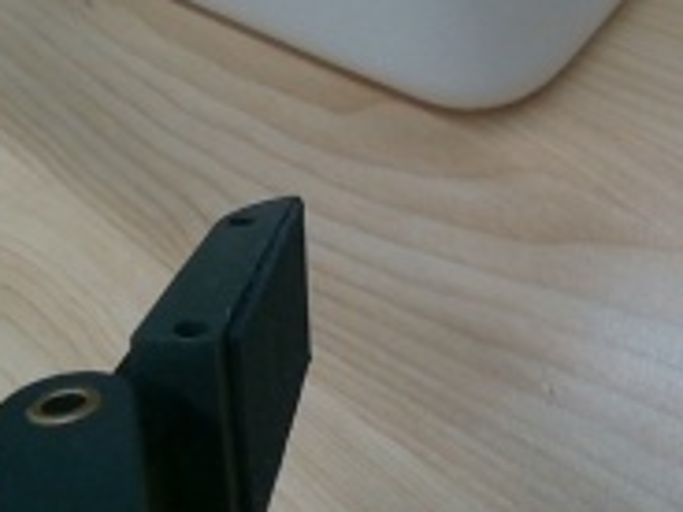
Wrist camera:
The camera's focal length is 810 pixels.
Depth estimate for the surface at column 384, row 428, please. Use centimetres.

19.7 centimetres

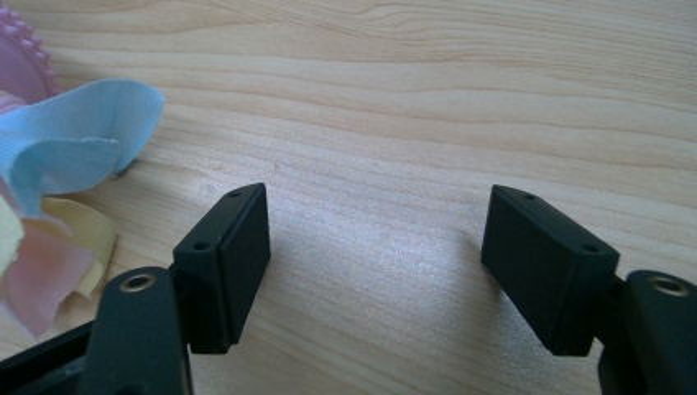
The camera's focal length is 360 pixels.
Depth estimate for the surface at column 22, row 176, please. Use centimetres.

6.4 centimetres

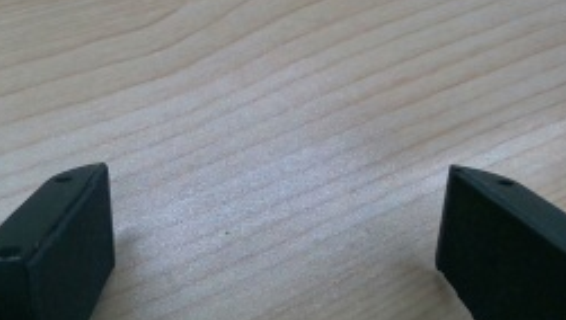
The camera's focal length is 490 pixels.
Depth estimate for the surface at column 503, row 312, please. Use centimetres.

8.0 centimetres

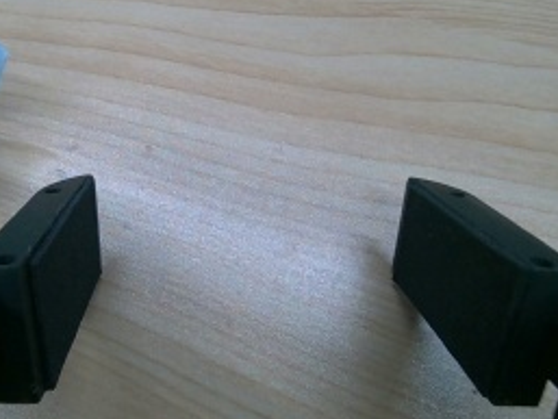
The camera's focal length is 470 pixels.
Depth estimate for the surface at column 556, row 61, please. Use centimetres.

14.7 centimetres

